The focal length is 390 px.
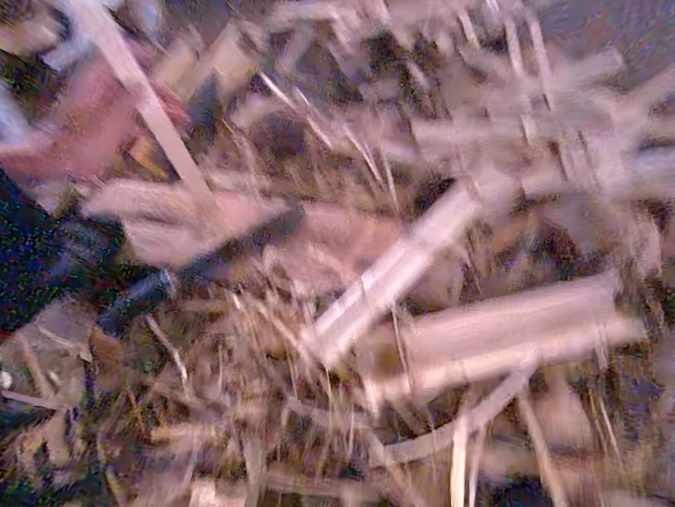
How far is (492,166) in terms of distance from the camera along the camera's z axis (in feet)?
1.96

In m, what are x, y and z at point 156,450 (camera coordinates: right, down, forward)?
(-0.234, 0.255, 0.510)

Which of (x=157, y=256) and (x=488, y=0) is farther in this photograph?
(x=488, y=0)

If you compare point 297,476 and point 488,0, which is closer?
point 297,476

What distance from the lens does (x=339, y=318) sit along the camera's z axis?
0.50m

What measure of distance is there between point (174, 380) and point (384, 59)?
58.8 centimetres

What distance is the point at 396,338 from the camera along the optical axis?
1.596 feet

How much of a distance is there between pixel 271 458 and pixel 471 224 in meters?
0.40

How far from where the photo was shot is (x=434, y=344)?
48.8 centimetres

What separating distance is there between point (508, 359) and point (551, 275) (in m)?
0.14

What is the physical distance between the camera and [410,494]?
0.44 meters

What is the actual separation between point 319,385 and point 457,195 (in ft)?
1.06

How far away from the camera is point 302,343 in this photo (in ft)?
1.64

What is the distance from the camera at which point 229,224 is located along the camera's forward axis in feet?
1.83

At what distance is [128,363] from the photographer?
1.774 feet

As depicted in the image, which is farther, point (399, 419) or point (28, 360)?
point (28, 360)

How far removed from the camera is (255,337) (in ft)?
1.70

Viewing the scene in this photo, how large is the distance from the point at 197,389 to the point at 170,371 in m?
0.05

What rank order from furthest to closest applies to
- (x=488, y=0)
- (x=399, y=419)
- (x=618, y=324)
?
(x=488, y=0) → (x=618, y=324) → (x=399, y=419)

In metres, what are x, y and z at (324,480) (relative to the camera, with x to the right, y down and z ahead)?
(-0.016, 0.268, 0.464)

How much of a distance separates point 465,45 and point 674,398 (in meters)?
0.59

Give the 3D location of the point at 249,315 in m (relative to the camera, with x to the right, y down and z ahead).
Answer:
(-0.117, 0.083, 0.524)

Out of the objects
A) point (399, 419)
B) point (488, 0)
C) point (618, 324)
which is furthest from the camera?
point (488, 0)
